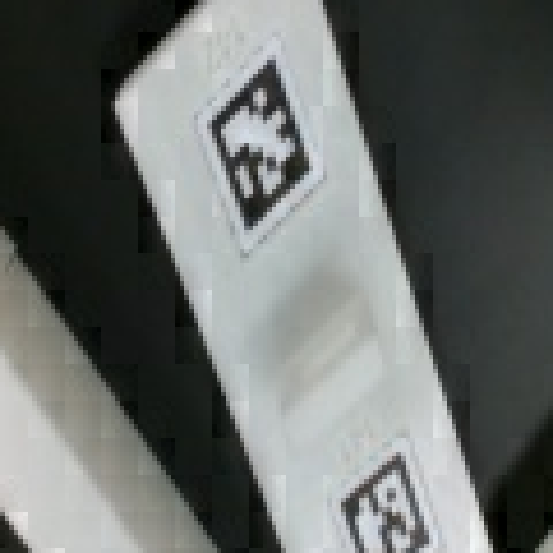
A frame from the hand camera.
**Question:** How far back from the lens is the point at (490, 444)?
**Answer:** 22.4 cm.

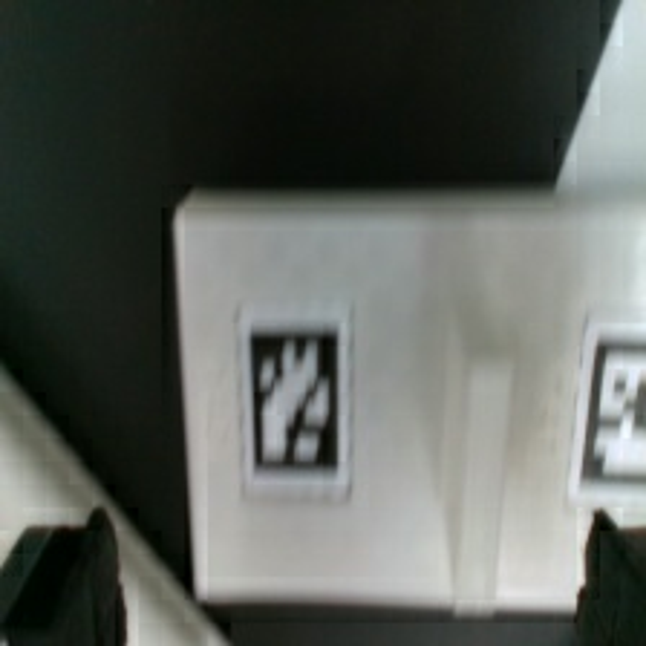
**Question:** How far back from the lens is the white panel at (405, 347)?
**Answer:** 10.3 cm.

